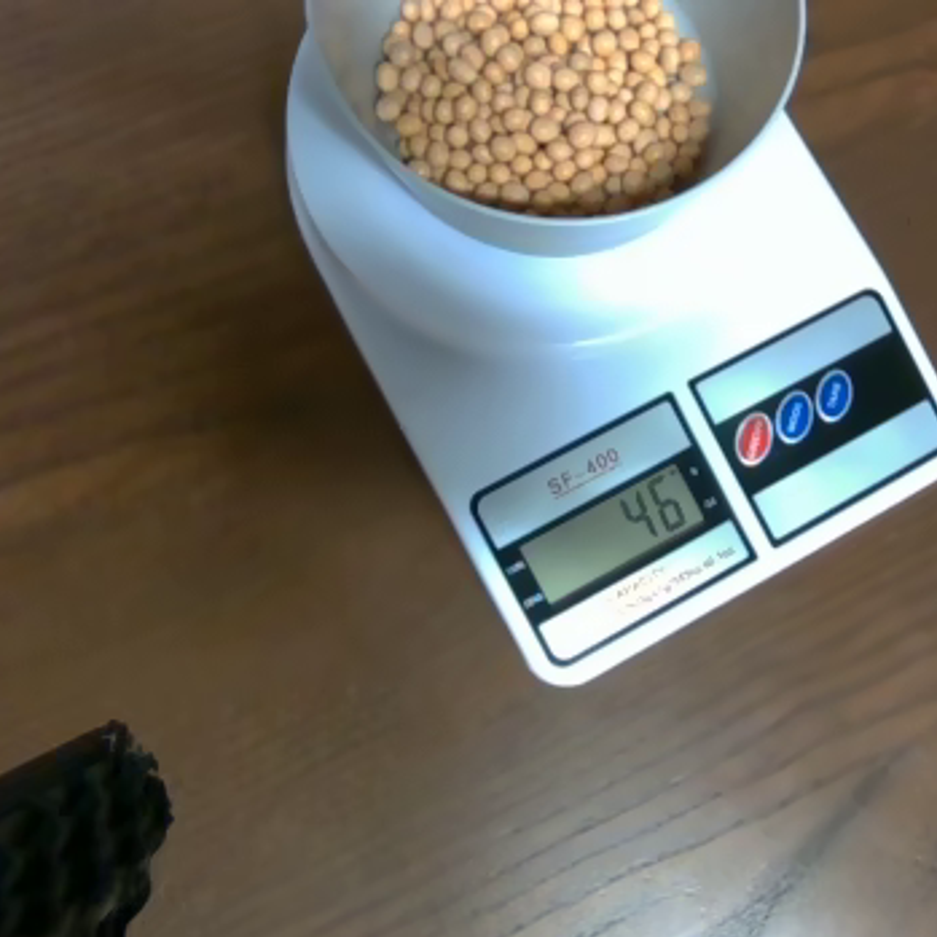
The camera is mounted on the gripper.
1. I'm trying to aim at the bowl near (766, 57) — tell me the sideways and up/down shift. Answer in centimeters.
4.8 to the right, 7.3 up
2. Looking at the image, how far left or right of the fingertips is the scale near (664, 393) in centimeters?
2.5 to the right
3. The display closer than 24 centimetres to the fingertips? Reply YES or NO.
YES
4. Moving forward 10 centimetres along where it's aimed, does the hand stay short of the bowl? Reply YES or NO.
YES
